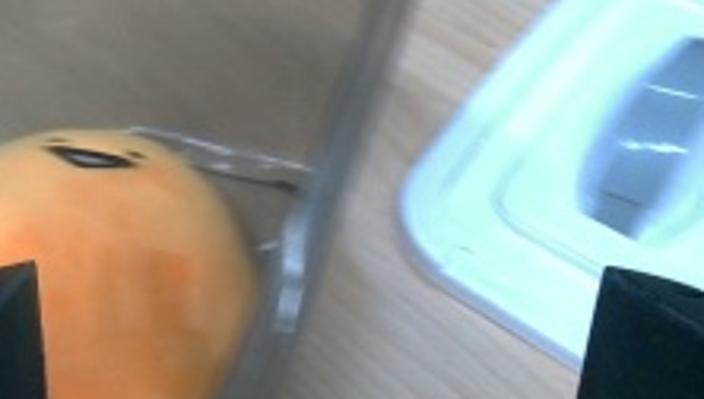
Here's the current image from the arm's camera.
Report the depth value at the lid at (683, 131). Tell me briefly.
29.7 cm from the camera.
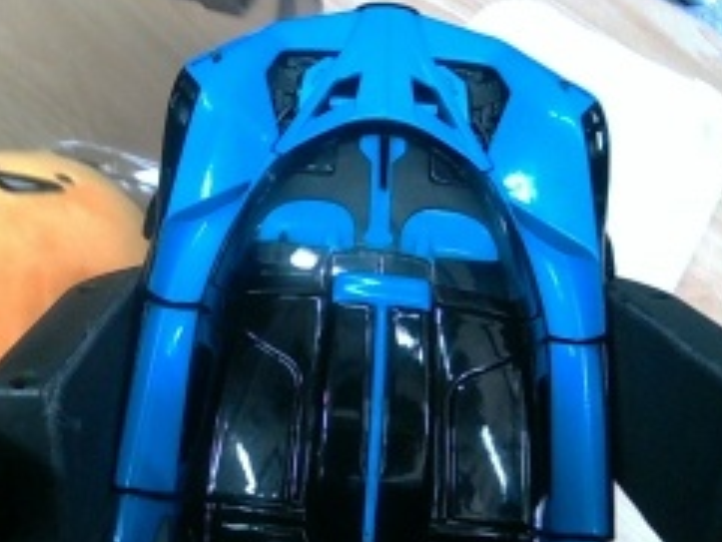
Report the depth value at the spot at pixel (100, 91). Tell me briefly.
35.9 cm from the camera.
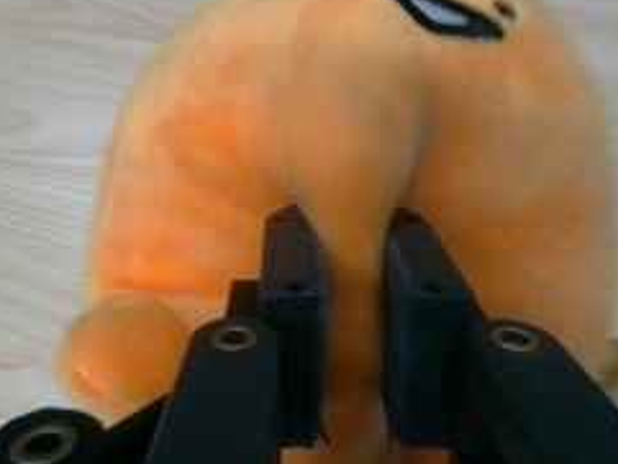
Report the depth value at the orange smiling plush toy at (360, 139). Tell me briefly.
11.4 cm from the camera.
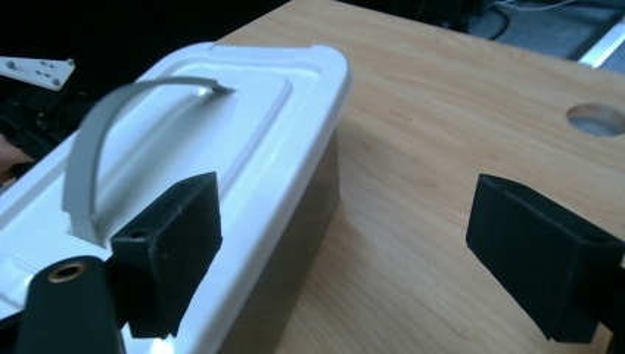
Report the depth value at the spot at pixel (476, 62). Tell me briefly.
40.4 cm from the camera.
